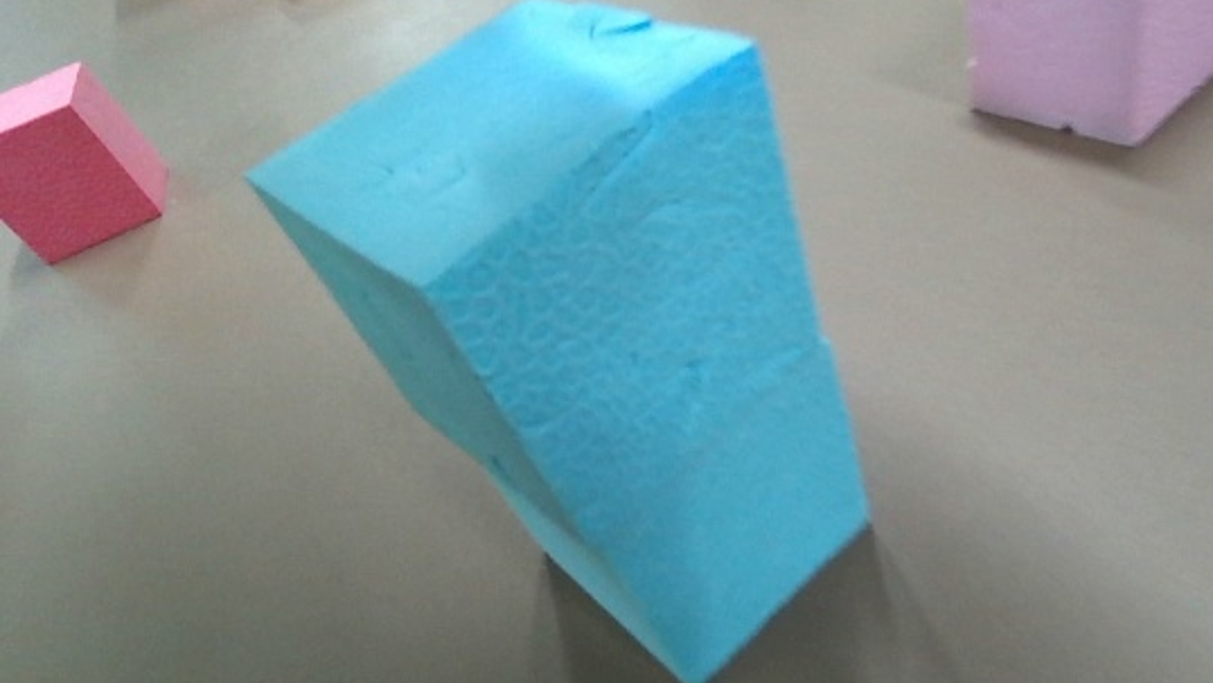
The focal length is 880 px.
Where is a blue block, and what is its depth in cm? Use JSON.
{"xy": [549, 224], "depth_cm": 11.3}
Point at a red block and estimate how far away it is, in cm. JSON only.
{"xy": [82, 176], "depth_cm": 40.3}
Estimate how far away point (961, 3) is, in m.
0.370
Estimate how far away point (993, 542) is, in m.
0.199
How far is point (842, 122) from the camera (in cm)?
33.0
